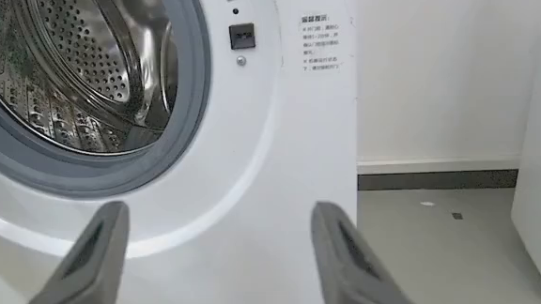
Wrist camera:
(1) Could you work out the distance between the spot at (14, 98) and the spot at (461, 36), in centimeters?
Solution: 75.9 cm
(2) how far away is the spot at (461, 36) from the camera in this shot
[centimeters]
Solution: 88.5 cm
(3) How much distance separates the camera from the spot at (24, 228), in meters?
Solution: 0.554 m
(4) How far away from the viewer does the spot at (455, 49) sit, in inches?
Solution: 35.3 in
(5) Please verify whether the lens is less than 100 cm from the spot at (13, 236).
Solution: yep
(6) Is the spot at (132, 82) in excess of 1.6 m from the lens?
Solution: nope
